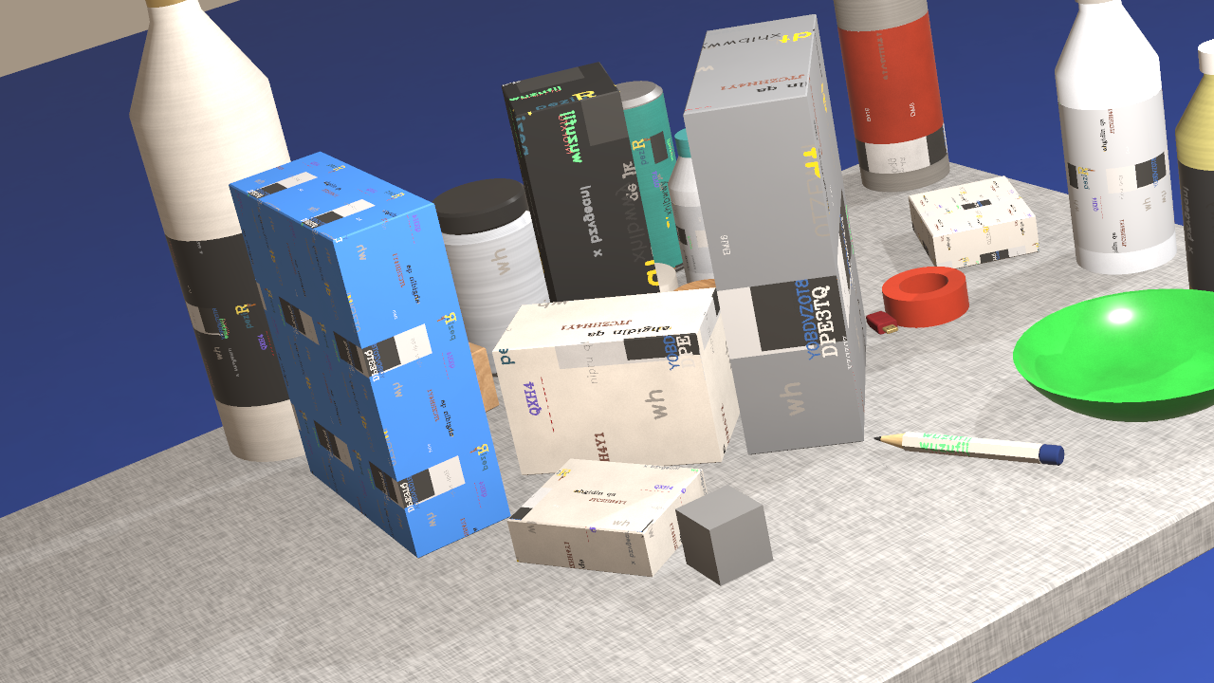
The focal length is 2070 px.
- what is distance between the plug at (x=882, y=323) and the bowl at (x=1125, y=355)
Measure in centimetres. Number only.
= 17
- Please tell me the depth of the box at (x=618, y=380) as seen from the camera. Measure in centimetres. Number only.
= 120
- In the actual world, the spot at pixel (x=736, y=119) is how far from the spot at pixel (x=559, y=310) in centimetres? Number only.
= 19
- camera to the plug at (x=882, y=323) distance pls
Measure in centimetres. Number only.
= 132
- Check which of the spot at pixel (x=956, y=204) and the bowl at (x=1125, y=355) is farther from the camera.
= spot at pixel (x=956, y=204)
